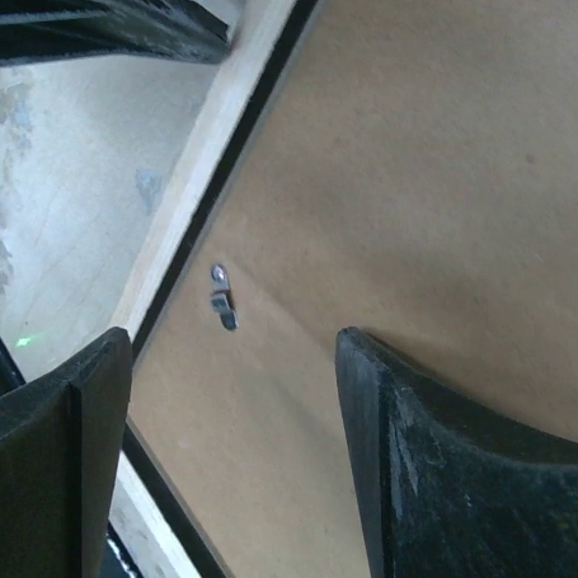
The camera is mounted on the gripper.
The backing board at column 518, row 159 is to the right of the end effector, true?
Yes.

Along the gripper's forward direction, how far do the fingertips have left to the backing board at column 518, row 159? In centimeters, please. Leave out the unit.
1.2

